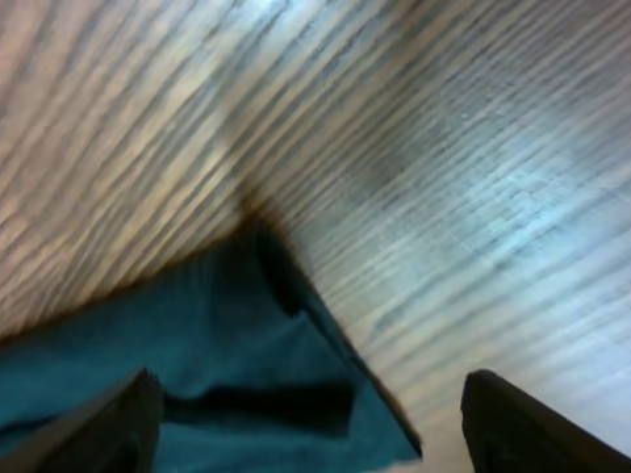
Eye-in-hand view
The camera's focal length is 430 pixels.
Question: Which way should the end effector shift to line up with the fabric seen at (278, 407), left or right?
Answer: left

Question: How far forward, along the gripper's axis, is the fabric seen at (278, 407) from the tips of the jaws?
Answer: 6 cm

